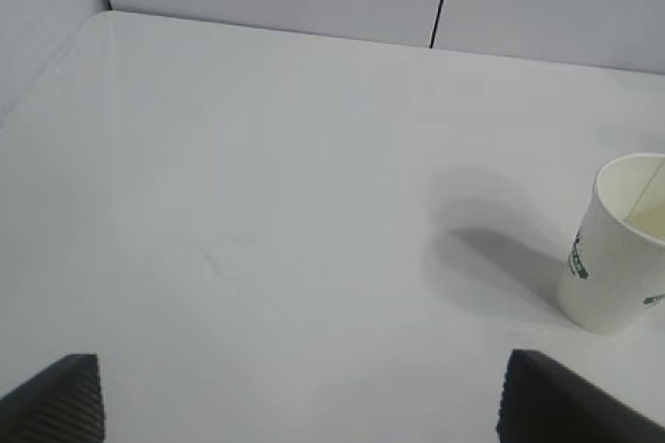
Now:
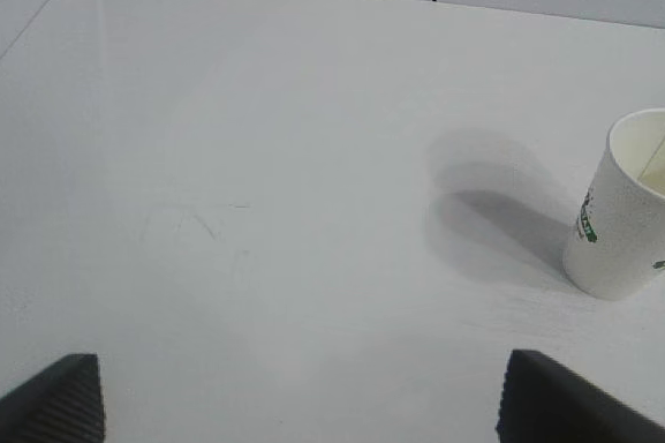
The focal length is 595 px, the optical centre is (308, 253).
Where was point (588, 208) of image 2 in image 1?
[578, 246]
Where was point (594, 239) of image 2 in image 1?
[585, 275]
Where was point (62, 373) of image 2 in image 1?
on the gripper
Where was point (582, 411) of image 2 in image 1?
on the gripper
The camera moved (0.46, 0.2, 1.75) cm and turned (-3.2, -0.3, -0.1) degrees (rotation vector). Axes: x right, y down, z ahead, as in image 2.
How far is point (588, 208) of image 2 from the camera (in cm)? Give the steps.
In image 1: (578, 246)
Lens distortion: small
With the camera's turn undone = (578, 246) rotated by (3.2, 0.3, 0.1) degrees = (582, 213)
Parallax in x = 582 - 588 = -6 px, too small to triangulate
Estimated depth ≈ 39.8 cm
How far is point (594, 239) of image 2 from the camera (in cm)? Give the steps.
In image 1: (585, 275)
Lens distortion: small
With the camera's turn undone = (585, 275) rotated by (3.2, 0.3, 0.1) degrees = (589, 242)
Parallax in x = 589 - 594 = -5 px, too small to triangulate
Estimated depth ≈ 40.0 cm
